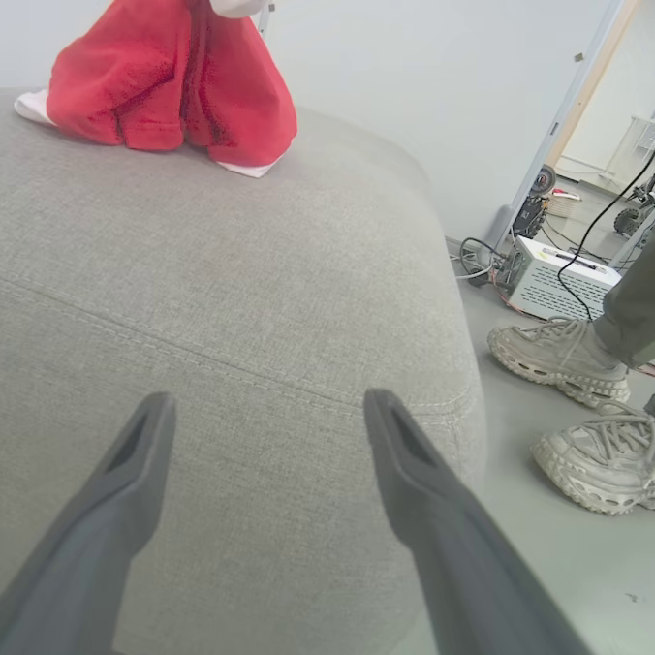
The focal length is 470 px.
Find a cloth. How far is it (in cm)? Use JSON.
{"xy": [164, 78], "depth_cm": 31.0}
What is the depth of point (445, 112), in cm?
122.5
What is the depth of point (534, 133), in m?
1.207
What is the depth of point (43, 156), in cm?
28.4
